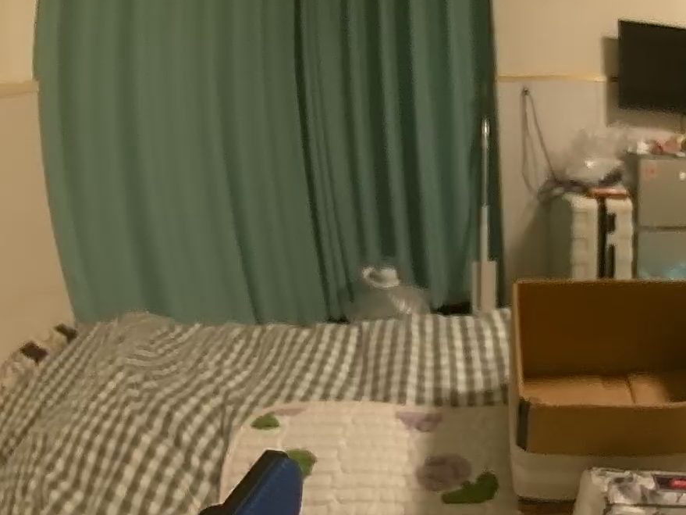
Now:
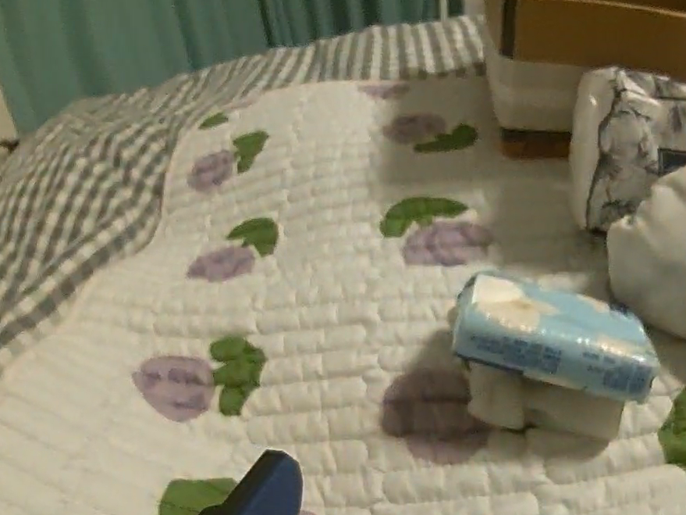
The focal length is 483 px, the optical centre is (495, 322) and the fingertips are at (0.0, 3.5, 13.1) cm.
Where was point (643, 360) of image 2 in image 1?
out of view
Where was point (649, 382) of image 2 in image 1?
out of view
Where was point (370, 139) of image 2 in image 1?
[404, 483]
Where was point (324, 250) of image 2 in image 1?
out of view
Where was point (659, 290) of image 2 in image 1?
out of view
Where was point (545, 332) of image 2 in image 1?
out of view
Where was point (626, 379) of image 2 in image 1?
out of view
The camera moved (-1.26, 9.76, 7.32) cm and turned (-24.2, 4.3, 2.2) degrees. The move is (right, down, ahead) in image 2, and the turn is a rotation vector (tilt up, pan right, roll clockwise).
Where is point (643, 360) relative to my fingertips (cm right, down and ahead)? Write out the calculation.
Match in image 1: out of view, so can't triangulate
Estimated depth ≈ 16.1 cm
Right of the camera ≈ 5.1 cm
Down from the camera ≈ 1.3 cm
Offset = (right, down, depth) - fingertips = (5.1, 1.3, 16.1) - (0.0, 3.5, 13.1) = (5.1, -2.2, 3.0) cm
Would the fingertips close on that exact spot? no
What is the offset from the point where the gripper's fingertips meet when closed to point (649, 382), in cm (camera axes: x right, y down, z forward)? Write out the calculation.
Match in image 1: out of view, so can't triangulate
Estimated depth ≈ 16.1 cm
Right of the camera ≈ 5.4 cm
Down from the camera ≈ 2.1 cm
Offset = (right, down, depth) - fingertips = (5.4, 2.1, 16.1) - (0.0, 3.5, 13.1) = (5.4, -1.4, 3.0) cm
Would the fingertips close on that exact spot? no
